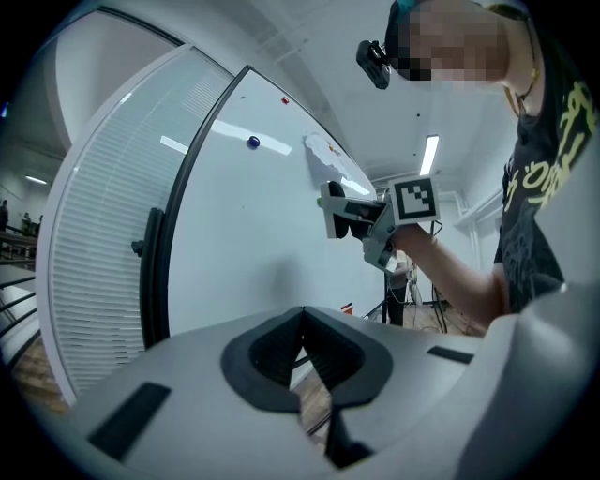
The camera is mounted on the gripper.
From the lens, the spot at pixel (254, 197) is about 11 inches away.
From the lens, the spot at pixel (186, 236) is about 7 inches away.
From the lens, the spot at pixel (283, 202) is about 13 inches away.
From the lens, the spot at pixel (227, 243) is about 9 inches away.
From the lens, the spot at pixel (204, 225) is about 8 inches away.
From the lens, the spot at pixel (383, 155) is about 106 inches away.
